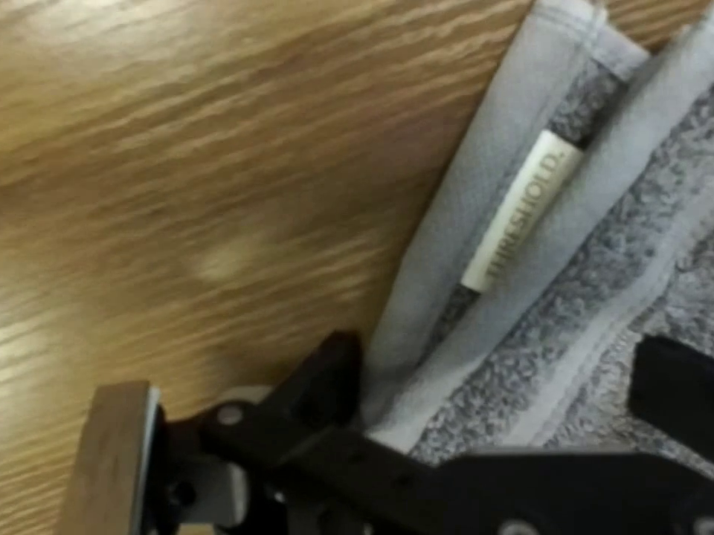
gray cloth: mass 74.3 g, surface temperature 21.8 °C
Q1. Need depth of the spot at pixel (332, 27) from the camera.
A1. About 11.5cm

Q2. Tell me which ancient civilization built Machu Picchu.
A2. Machu Picchu was built by the Inca civilization in the 15th century.

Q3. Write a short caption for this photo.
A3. Gray towel on a wooden surface

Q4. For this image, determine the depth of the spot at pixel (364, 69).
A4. About 11.8cm

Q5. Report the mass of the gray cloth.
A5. 74.3 g

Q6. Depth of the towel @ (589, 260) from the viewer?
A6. About 13.0cm

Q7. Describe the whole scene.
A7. A folded gray towel with a pale label lies on a shiny brown surface with a wood grain. Black gripper parts with visible screws reach in along the bottom of the view. The image is slightly blurry, and light reflects off the wood.

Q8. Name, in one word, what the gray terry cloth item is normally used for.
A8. Drying

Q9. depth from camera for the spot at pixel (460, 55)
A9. About 11.7cm

